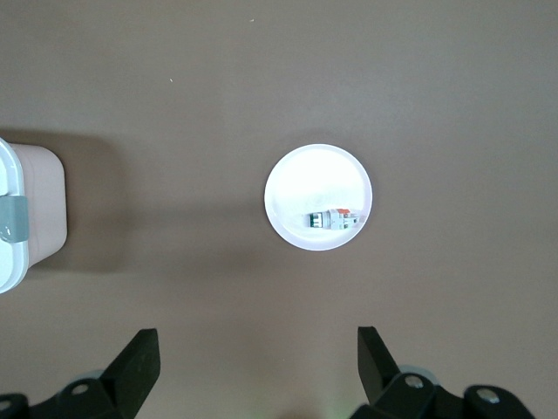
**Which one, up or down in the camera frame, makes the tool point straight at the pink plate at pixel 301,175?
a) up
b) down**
a

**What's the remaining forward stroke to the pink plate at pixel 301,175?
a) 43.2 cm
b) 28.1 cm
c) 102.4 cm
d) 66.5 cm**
a

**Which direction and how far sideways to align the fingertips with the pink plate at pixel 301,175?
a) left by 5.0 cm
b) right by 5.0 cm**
b

